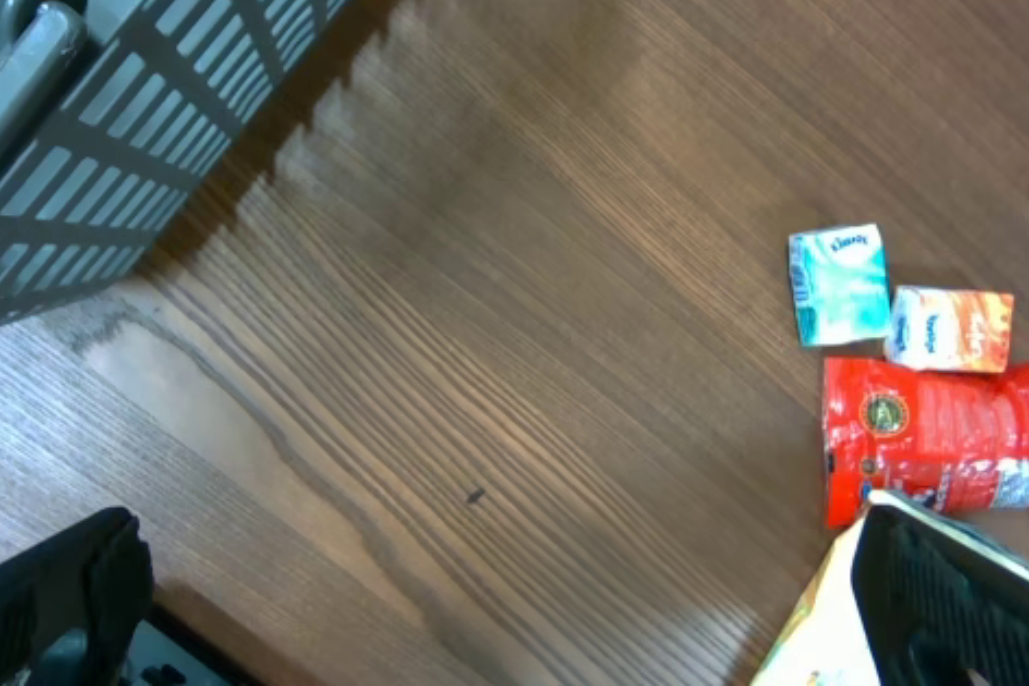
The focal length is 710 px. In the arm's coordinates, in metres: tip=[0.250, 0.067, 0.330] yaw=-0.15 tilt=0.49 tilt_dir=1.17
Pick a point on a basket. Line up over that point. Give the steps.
Basket: pixel (5, 173)
Spot straight below the gripper: (429, 358)
Error right in the image: about -0.122 m
Error up in the image: about 0.067 m
Image right, in the arm's axes = (cos(yaw), sin(yaw)) = (cos(-0.15), sin(-0.15)) = (0.989, -0.149)
Image up, in the arm's axes = (-sin(yaw), cos(yaw)) = (0.149, 0.989)
Move = error right * image right + error up * image up = -0.122 * (0.989, -0.149) + 0.067 * (0.149, 0.989) = (-0.111, 0.084) m
Goal = tip + move = (0.250, 0.067) + (-0.111, 0.084) = (0.139, 0.151) m
Length of the move = sqrt((-0.111)^2 + 0.084^2) = 0.139 m
Lined up before the move (within 0.02 m)? 0.139 >= 0.02, so no
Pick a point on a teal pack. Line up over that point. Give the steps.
Teal pack: pixel (838, 271)
Spot straight below the gripper: (429, 358)
Error right in the image: about 0.250 m
Error up in the image: about 0.056 m
Image right, in the arm's axes = (cos(yaw), sin(yaw)) = (cos(-0.15), sin(-0.15)) = (0.989, -0.149)
Image up, in the arm's axes = (-sin(yaw), cos(yaw)) = (0.149, 0.989)
Move = error right * image right + error up * image up = 0.250 * (0.989, -0.149) + 0.056 * (0.149, 0.989) = (0.256, 0.018) m
Goal = tip + move = (0.250, 0.067) + (0.256, 0.018) = (0.506, 0.085) m
Length of the move = sqrt(0.256^2 + 0.018^2) = 0.257 m
Lined up before the move (within 0.02 m)? 0.257 >= 0.02, so no
